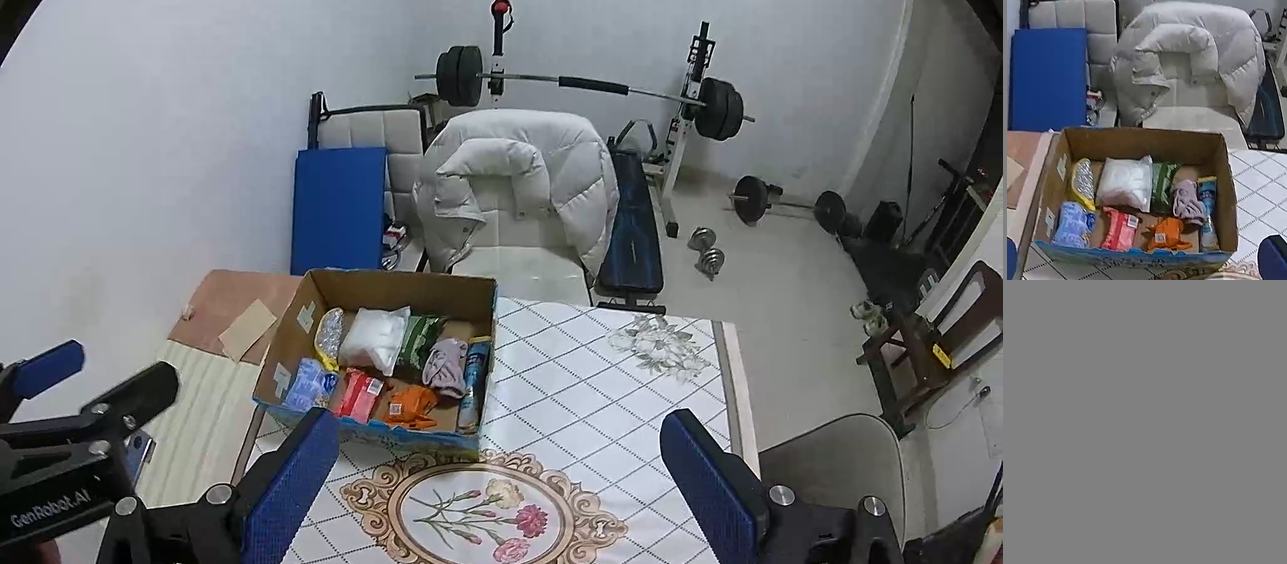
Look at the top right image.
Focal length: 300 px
- To pick up the white bag located at [1125, 182], how wide is it across, in millimeters?
- 104 mm
- Which is closer to where the photo was taken from, the white puffer jacket located at [1182, 37] or the blue pack located at [1071, 222]?
- the blue pack
- distance from camera to the white bag located at [1125, 182], in millimeters?
- 560 mm
